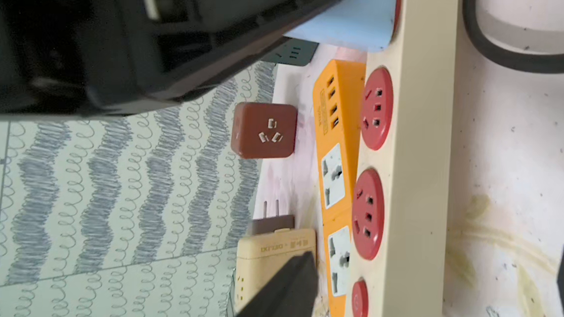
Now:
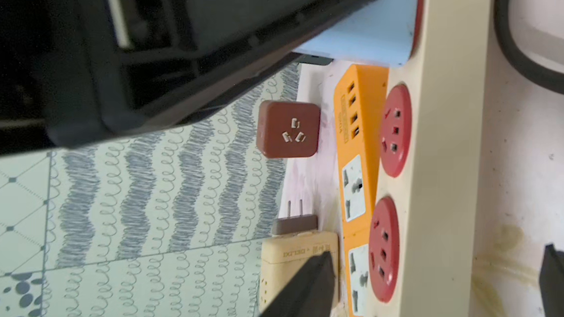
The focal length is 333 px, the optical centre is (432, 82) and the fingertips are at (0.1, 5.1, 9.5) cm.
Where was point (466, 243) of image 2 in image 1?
[441, 211]
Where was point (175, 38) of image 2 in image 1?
[191, 15]
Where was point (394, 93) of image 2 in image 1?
[375, 75]
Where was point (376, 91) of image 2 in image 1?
[354, 84]
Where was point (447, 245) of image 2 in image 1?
[422, 208]
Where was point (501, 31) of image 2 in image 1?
[469, 21]
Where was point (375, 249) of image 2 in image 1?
[359, 216]
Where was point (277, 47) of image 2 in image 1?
[279, 26]
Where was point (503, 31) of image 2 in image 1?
[470, 20]
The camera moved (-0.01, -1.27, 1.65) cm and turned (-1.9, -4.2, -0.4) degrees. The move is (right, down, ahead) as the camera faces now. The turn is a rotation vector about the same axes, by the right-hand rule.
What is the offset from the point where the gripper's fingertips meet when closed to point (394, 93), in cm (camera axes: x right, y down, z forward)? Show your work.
Match in image 1: (375, 75)
Lens distortion: small
With the camera's turn undone = (375, 75) rotated by (1.9, 4.2, 0.4) degrees = (400, 64)
Shift in y = 64 − 93 = -29 px
Pixels from centre = 64 − 82 = -18 px
Depth = (focal length × move down − pixels from centre × move ahead) / shift = (333 × (-1.27) − (-18) × 1.65) / (-29) = (-422.91 − (-29.7)) / (-29) = -393.21 / (-29) = 13.6 cm
Right of the camera = (x − centre x) × depth / focal length = (394 − 432) × 13.6 / 333 = -1.6 cm
Down from the camera = (y − centre y) × depth / focal length = (93 − 82) × 13.6 / 333 = 0.4 cm
From the fingertips = (right, down, depth) − fingertips = (-1.6, 0.4, 13.6) − (0.1, 5.1, 9.5) = (-1.7, -4.7, 4.1) cm
Between the fingers? no
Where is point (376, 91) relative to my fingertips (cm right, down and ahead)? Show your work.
Match in image 1: (354, 84)
Lens distortion: small
With the camera's turn undone = (354, 84) rotated by (1.9, 4.2, 0.4) degrees = (379, 73)
Shift in y = 73 − 91 = -18 px
Pixels from centre = 73 − 82 = -9 px
Depth = (focal length × move down − pixels from centre × move ahead) / shift = (333 × (-1.27) − (-9) × 1.65) / (-18) = (-422.91 − (-14.85)) / (-18) = -408.06 / (-18) = 22.7 cm
Right of the camera = (x − centre x) × depth / focal length = (376 − 432) × 22.7 / 333 = -3.8 cm
Down from the camera = (y − centre y) × depth / focal length = (91 − 82) × 22.7 / 333 = 0.6 cm
From the fingertips = (right, down, depth) − fingertips = (-3.8, 0.6, 22.7) − (0.1, 5.1, 9.5) = (-3.9, -4.5, 13.2) cm
Between the fingers? no
